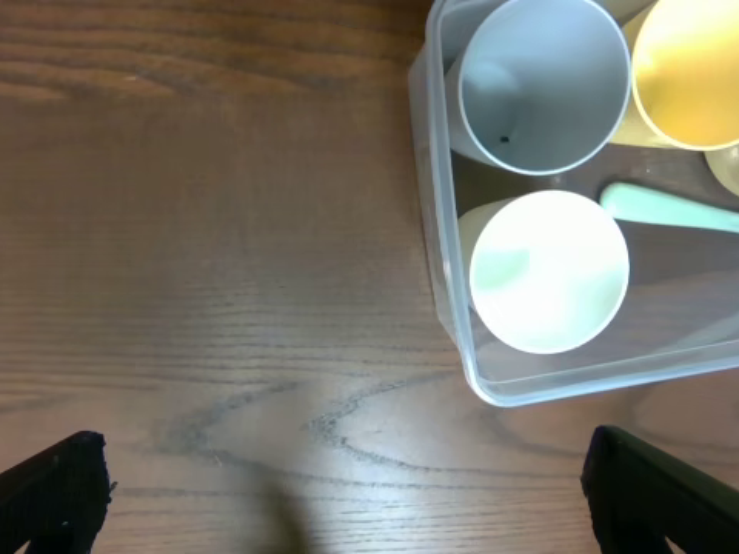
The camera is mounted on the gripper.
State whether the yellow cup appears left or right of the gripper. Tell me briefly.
right
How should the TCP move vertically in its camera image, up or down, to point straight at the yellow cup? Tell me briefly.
Move the hand up.
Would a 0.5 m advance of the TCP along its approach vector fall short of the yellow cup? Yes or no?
No.
